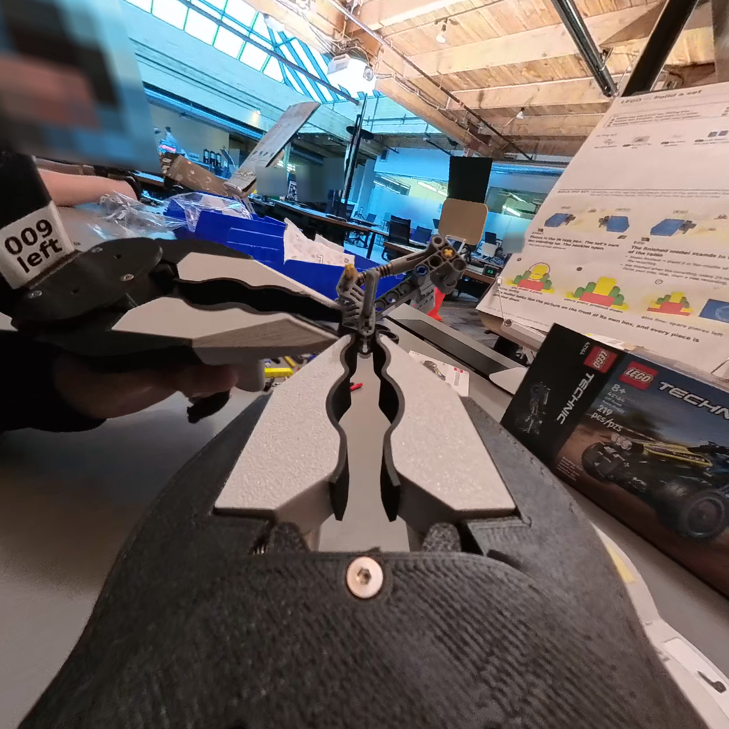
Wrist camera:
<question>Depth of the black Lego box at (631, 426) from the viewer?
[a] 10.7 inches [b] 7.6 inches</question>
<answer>a</answer>
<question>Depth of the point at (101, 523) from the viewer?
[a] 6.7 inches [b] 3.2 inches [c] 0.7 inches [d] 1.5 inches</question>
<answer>a</answer>
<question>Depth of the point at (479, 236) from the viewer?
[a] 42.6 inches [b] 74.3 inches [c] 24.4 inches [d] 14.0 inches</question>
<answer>b</answer>
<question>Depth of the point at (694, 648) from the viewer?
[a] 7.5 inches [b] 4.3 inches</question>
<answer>a</answer>
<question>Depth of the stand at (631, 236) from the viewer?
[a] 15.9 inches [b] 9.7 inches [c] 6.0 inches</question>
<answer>a</answer>
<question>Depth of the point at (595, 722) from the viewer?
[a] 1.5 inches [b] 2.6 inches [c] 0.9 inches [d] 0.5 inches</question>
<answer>a</answer>
